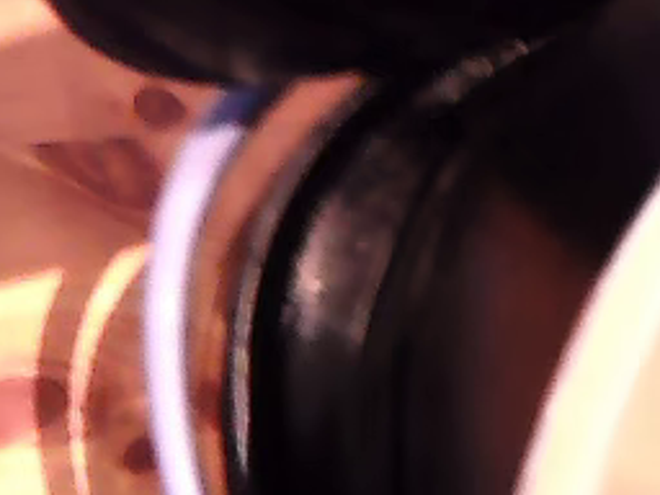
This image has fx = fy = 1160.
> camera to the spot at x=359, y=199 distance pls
8.2 inches
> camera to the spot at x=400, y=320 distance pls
8.0 inches
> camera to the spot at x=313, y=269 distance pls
8.1 inches
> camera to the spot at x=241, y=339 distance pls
8.1 inches
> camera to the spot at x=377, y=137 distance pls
8.3 inches
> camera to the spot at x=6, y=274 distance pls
14.6 inches
